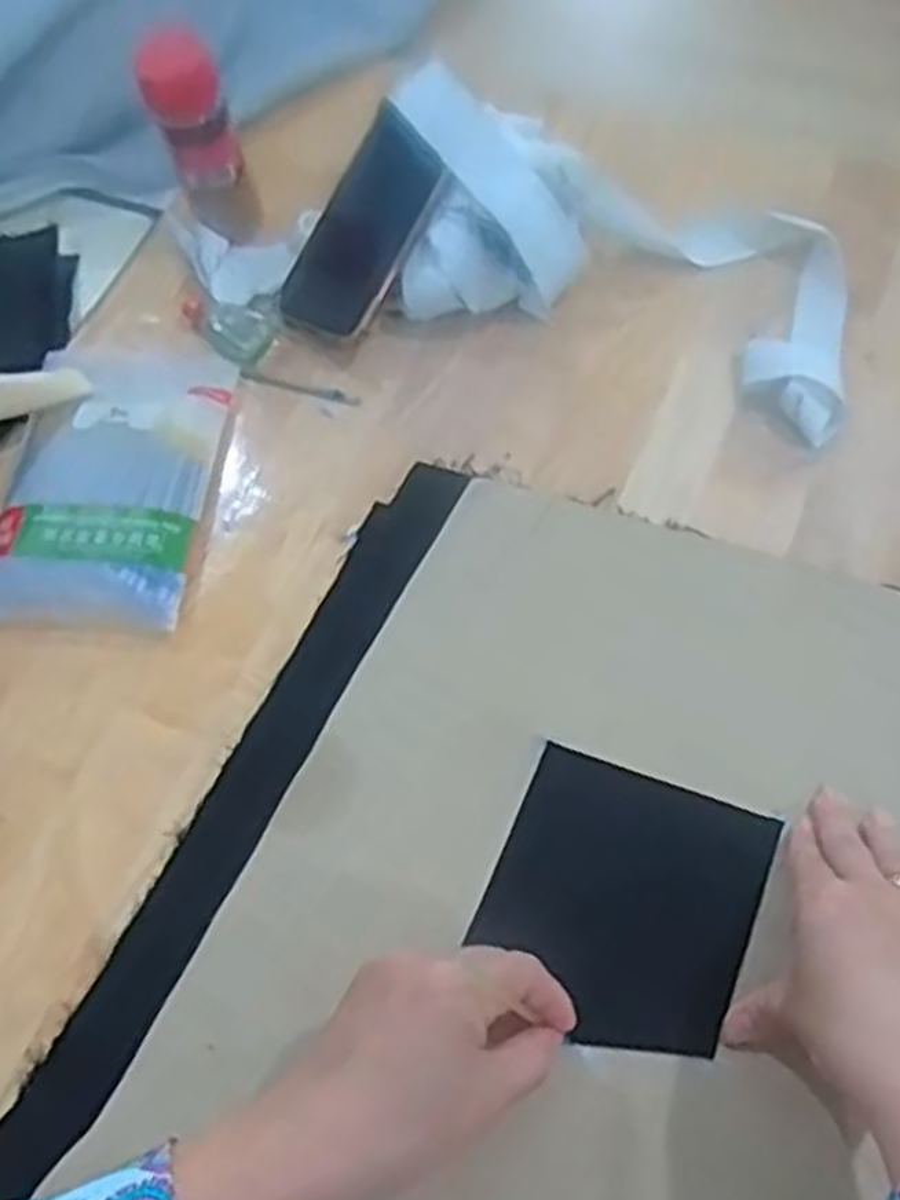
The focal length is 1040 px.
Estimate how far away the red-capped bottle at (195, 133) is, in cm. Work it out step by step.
Edge pixels: (163, 26), (234, 242)
Real size ≈ 12.9 cm
Size in the image = √((234 - 163)² + (242 - 26)²) = 227 px
Distance from the camera = focal length · real size / size in the image = 1040 · 12.9 / 227 = 59.1 cm
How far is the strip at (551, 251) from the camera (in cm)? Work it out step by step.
Edge pixels: (393, 102), (840, 249)
Real size ≈ 26.4 cm
Size in the image = √((840 - 393)² + (249 - 102)²) = 471 px
Distance from the camera = focal length · real size / size in the image = 1040 · 26.4 / 471 = 58.3 cm
